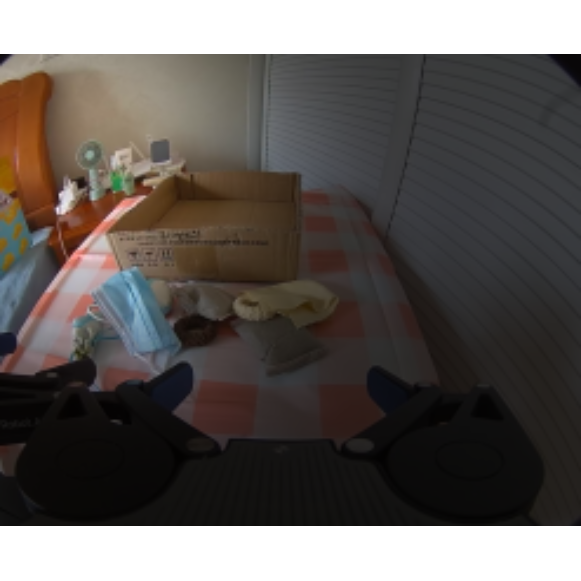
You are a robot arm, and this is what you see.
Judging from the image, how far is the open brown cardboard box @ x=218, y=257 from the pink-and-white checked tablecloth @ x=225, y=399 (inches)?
6.5 in.
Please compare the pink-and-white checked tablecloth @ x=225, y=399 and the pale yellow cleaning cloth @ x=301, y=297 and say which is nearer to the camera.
The pink-and-white checked tablecloth.
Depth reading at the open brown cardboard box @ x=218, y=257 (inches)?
12.4 in.
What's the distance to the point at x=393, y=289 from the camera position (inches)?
13.3 in.
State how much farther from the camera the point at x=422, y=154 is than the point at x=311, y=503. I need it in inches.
11.8 in.
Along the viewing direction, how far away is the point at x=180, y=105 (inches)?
30.9 in.
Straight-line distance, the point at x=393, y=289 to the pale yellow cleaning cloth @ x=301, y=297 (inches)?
5.4 in.
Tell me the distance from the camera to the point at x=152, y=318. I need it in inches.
9.6 in.
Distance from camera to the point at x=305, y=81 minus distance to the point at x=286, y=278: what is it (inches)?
10.2 in.
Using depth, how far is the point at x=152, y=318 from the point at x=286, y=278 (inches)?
6.6 in.
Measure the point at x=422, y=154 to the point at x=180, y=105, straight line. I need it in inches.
36.4 in.
